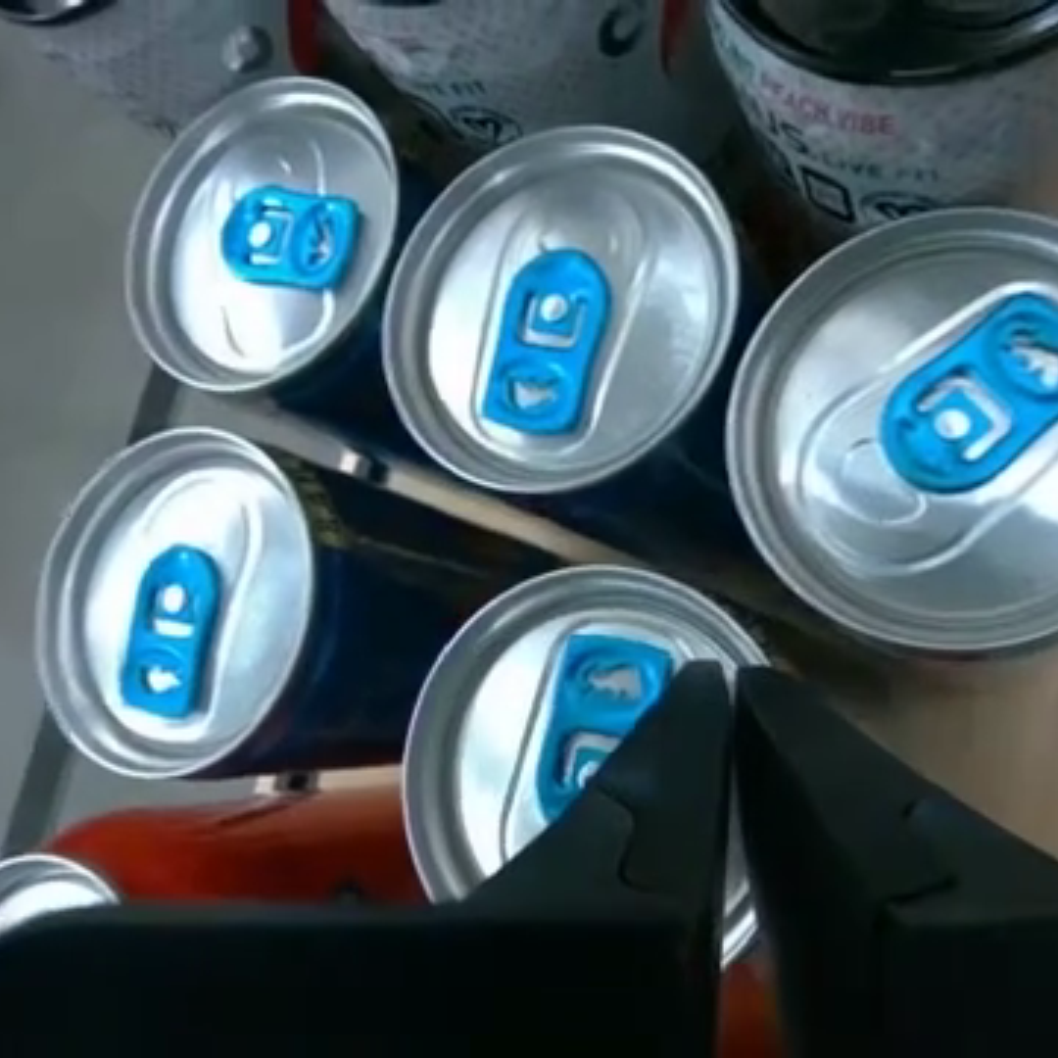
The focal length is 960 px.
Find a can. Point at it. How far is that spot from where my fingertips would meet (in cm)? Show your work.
Where the fingertips would meet: pixel (731, 705), depth ≈ 11.0 cm
Can: pixel (971, 421), depth ≈ 10.5 cm
Forward = object depth − fingertip depth = 10.5 − 11.0 = -0.5 cm
Right of the fingertips ≈ 2.6 cm
Down from the fingertips ≈ -3.2 cm
Straight-line distance = √(forward² + right² + down²) = √((-0.5)² + 2.6² + (-3.2)²) = 4.2 cm
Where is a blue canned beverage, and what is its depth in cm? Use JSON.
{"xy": [277, 204], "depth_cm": 14.3}
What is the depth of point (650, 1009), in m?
0.035
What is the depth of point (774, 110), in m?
0.107
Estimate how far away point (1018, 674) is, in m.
0.267
